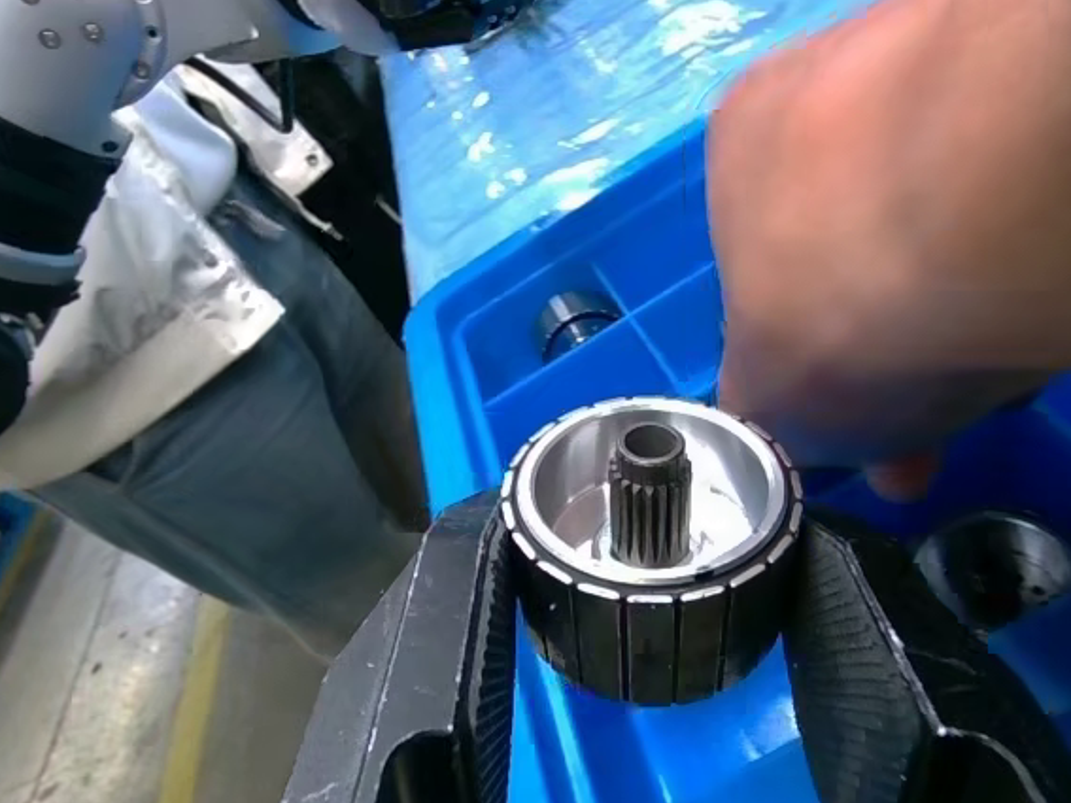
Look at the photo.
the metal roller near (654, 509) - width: 3.2cm.
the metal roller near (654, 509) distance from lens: 8.1cm.
